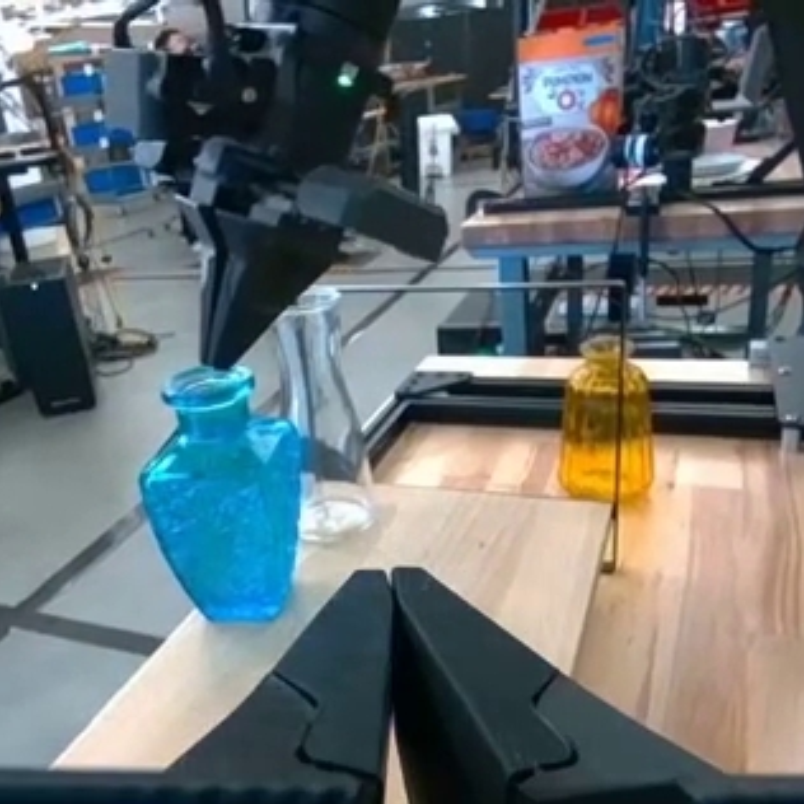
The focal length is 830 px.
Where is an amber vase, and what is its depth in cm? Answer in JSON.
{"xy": [606, 393], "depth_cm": 56.4}
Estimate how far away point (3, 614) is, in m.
2.130
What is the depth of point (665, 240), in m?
1.571
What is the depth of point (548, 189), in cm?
174.2
